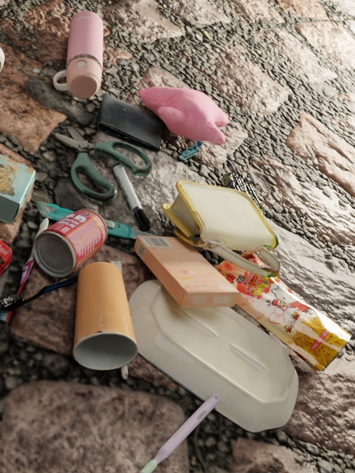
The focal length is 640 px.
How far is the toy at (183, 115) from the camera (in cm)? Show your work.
Opposite edges: (140, 98), (228, 120)
Real size ≈ 16.5 cm
Apparent size = √((228 − 140)² + (120 − 98)²) = 91 px
Distance from the camera = focal length × real size / apparent size = 640 × 16.5 / 91 = 116.0 cm
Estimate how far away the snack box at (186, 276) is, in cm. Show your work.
Opposite edges: (144, 235), (217, 306)
Real size ≈ 14.3 cm
Apparent size = √((217 − 144)² + (306 − 235)²) = 102 px
Distance from the camera = focal length × real size / apparent size = 640 × 14.3 / 102 = 89.7 cm
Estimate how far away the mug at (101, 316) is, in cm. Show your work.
Opposite edges: (105, 261), (104, 370)
Real size ≈ 13.7 cm
Apparent size = √((105 − 104)² + (370 − 261)²) = 109 px
Distance from the camera = focal length × real size / apparent size = 640 × 13.7 / 109 = 80.4 cm
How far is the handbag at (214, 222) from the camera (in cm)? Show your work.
Opposite edges: (162, 208), (279, 262)
Real size ≈ 19.5 cm
Apparent size = √((279 − 162)² + (262 − 208)²) = 129 px
Distance from the camera = focal length × real size / apparent size = 640 × 19.5 / 129 = 96.7 cm
